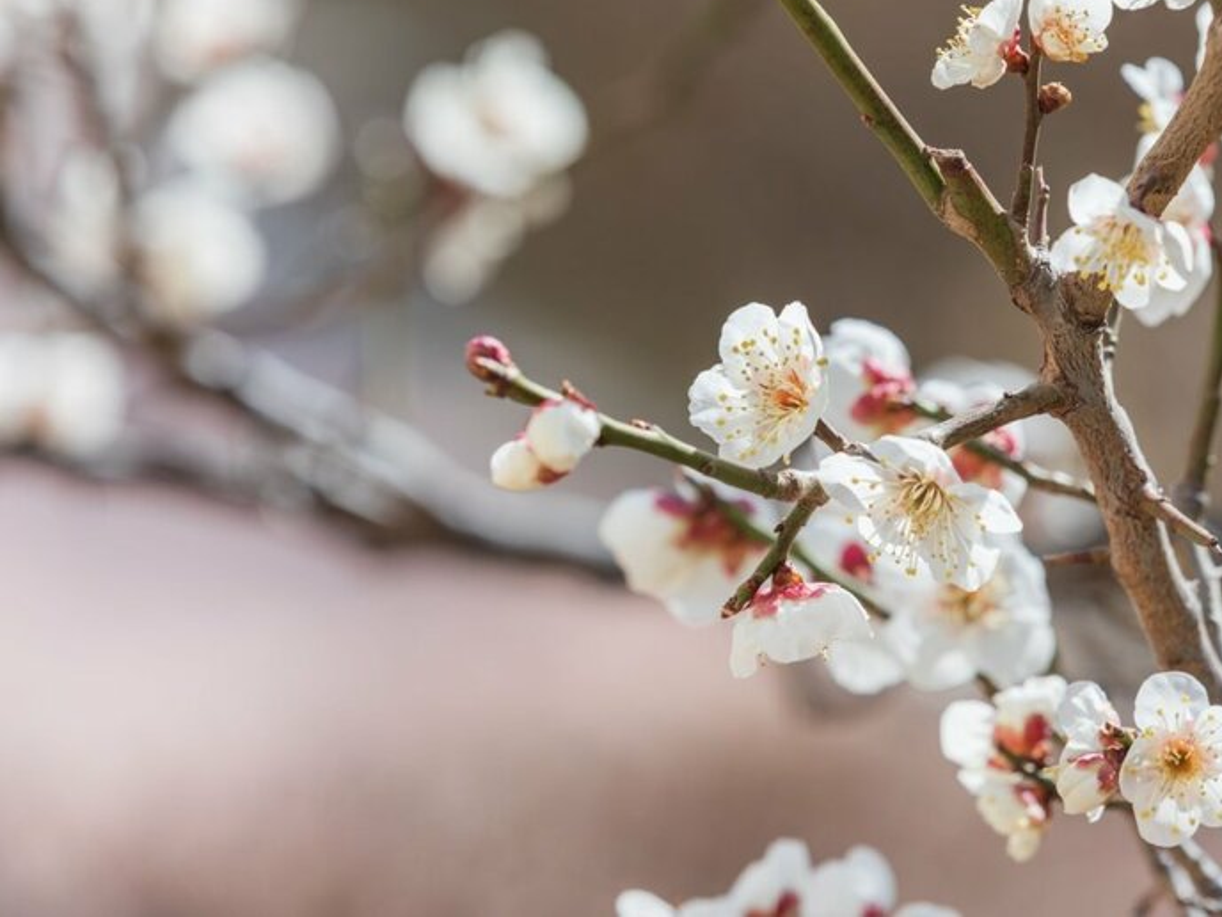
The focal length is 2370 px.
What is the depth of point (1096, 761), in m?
0.311
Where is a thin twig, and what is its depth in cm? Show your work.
Pixel: (649, 439)
Endpoints: (478, 372), (805, 496)
Size in pixels = √((805 − 478)² + (496 − 372)²) = 350 px
Real size ≈ 4.5 cm
Distance = focal length × real size ÷ size in pixels = 2370 × 4.5 ÷ 350 = 30.5 cm
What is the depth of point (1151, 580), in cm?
33.2
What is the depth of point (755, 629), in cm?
30.4
